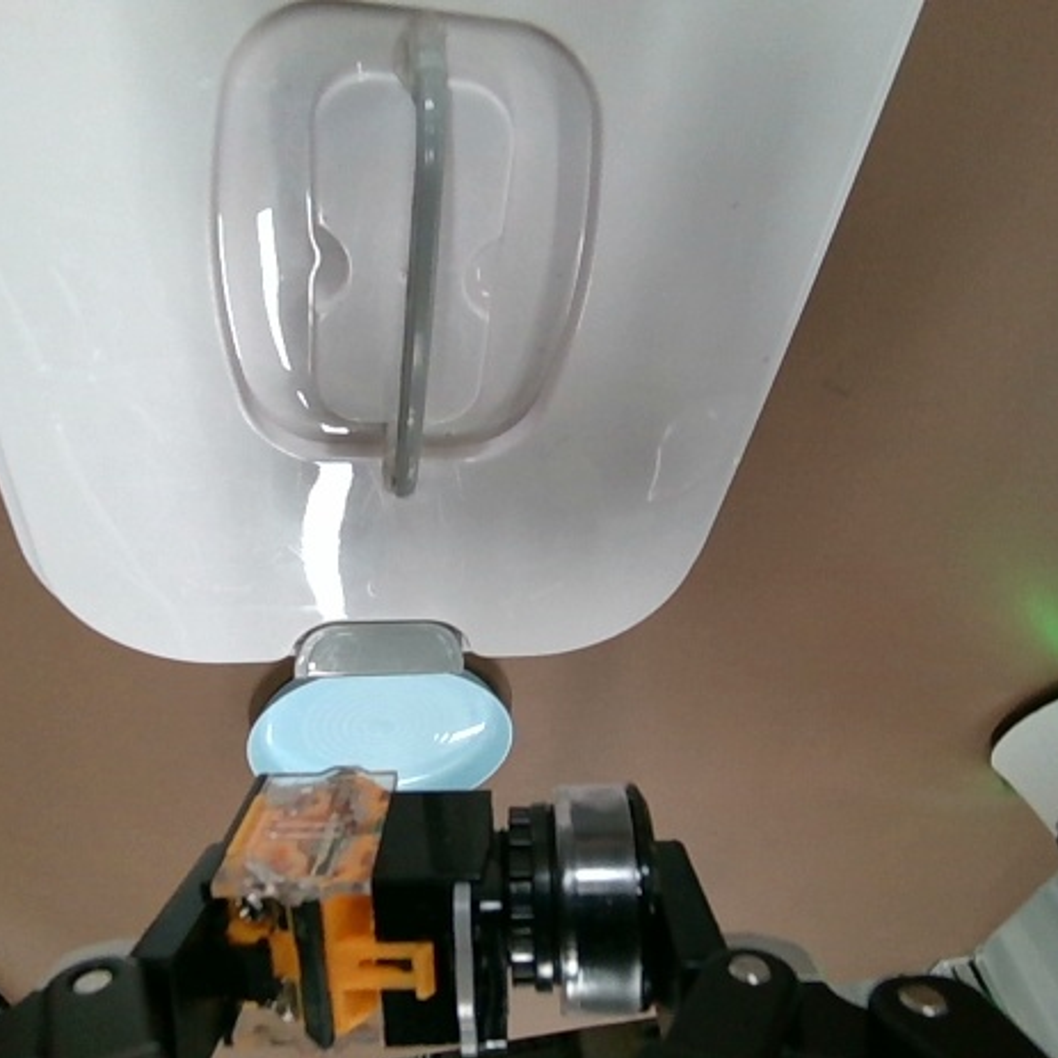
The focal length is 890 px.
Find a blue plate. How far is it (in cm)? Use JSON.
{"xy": [435, 730], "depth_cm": 64.7}
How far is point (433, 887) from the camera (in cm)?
13.7
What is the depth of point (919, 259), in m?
0.431
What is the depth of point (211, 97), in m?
0.197
